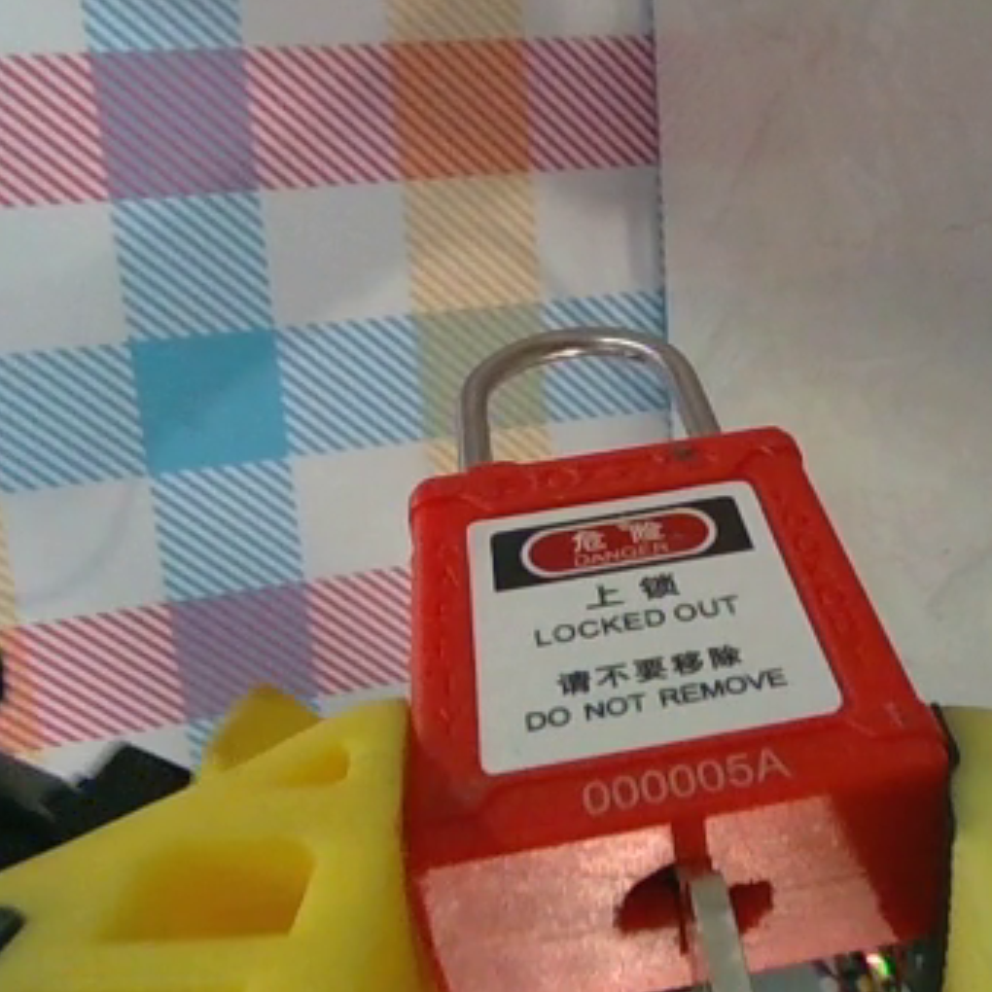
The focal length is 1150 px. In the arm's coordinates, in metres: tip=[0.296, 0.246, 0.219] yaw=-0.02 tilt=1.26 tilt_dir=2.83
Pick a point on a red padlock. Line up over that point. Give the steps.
Red padlock: at (663, 695)
Where the gripper would land: right of the picture
Offset right in the picture: about 0.006 m, after correcting for the viewing angle (in raw pixels, the point is left of the landing spot)
Offset up in the picture: about 0.010 m
Picture right, in the arm's axes = (cos(yaw), sin(yaw)) = (cos(-0.02), sin(-0.02)) = (1.000, -0.020)
Picture up, in the arm's axes = (-sin(yaw), cos(yaw)) = (0.020, 1.000)
Move = offset right * picture right + offset up * picture up = 0.006 * (1.000, -0.020) + 0.010 * (0.020, 1.000) = (0.006, 0.010) m
Goal = tip + move = (0.296, 0.246) + (0.006, 0.010) = (0.302, 0.256) m
Length of the move = sqrt(0.006^2 + 0.010^2) = 0.012 m
Lined up already (within 0.02 m)? 0.012 < 0.02, so yes
